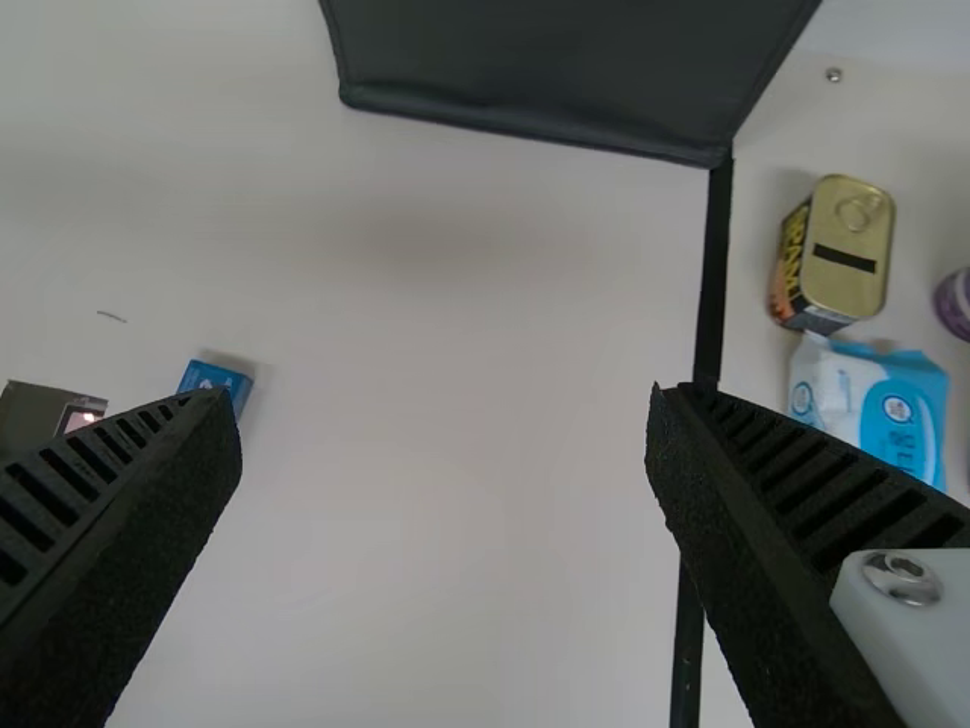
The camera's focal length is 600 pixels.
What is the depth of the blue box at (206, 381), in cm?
37.6
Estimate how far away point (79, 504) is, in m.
0.077
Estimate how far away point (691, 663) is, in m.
0.361
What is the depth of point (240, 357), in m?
0.403
